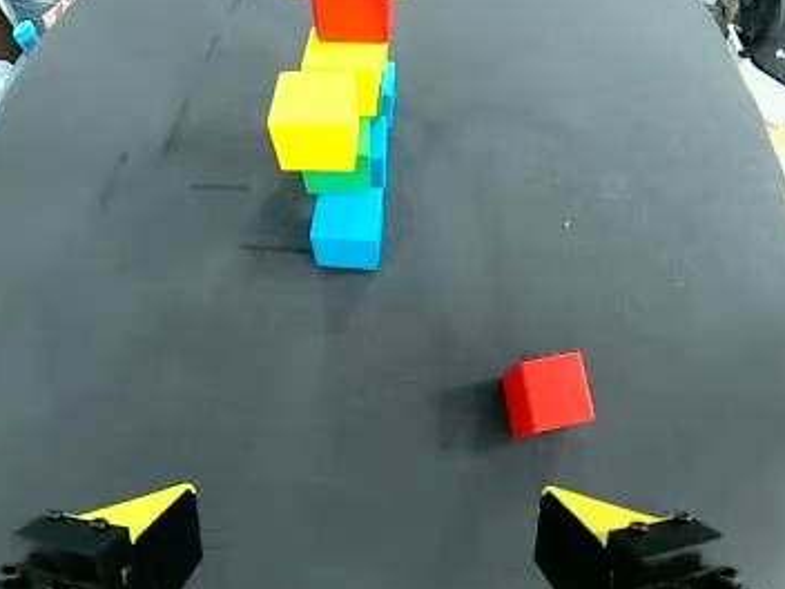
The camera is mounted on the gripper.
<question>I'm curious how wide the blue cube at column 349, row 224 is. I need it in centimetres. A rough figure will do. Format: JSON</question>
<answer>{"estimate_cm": 3}</answer>
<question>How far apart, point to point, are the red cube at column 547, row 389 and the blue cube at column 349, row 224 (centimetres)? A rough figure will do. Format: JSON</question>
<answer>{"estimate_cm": 11}</answer>
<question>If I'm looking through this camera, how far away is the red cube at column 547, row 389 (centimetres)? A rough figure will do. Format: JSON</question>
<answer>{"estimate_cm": 19}</answer>
